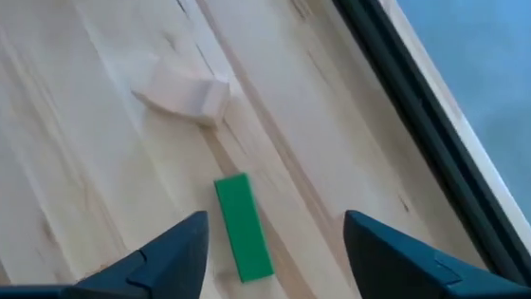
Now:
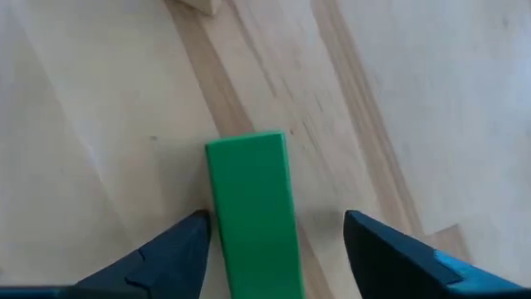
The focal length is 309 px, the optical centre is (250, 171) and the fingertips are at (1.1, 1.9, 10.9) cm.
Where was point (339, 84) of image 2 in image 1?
[276, 150]
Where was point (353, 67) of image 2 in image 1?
[281, 143]
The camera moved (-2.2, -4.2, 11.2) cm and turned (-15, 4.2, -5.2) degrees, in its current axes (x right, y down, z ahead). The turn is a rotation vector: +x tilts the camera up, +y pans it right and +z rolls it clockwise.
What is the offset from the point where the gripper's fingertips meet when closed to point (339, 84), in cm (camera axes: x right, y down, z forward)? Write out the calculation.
Same point in image 1: (276, 150)
Lens distortion: small
Corrected for the turn = (276, 150) rotated by (15, -4.2, 5.2) degrees = (260, 67)
Disparity in x = 260 - 339 = -79 px
Pixels from centre = 260 - 250 = 10 px
Depth = (focal length * move right - pixels from centre * move ahead) / disparity = (309 * (-2.2) - 10 * 11.2) / (-79) = (-679.8 - 112) / (-79) = -791.8 / (-79) = 10.0 cm
Right of the camera = (x - centre x) * depth / focal length = (339 - 250) * 10.0 / 309 = 2.9 cm
Down from the camera = (y - centre y) * depth / focal length = (84 - 171) * 10.0 / 309 = -2.8 cm
From the fingertips = (right, down, depth) - fingertips = (2.9, -2.8, 10.0) - (1.1, 1.9, 10.9) = (1.8, -4.7, -0.9) cm
Between the fingers? no
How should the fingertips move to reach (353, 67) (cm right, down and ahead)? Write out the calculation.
Same point in image 1: (281, 143)
Lens distortion: small
Corrected for the turn = (281, 143) rotated by (15, -4.2, 5.2) degrees = (266, 60)
Disparity in x = 266 - 353 = -87 px
Pixels from centre = 266 - 250 = 16 px
Depth = (focal length * move right - pixels from centre * move ahead) / disparity = (309 * (-2.2) - 16 * 11.2) / (-87) = (-679.8 - 179.2) / (-87) = -859 / (-87) = 9.9 cm
Right of the camera = (x - centre x) * depth / focal length = (353 - 250) * 9.9 / 309 = 3.3 cm
Down from the camera = (y - centre y) * depth / focal length = (67 - 171) * 9.9 / 309 = -3.3 cm
From the fingertips = (right, down, depth) - fingertips = (3.3, -3.3, 9.9) - (1.1, 1.9, 10.9) = (2.2, -5.2, -1.0) cm
Between the fingers? no
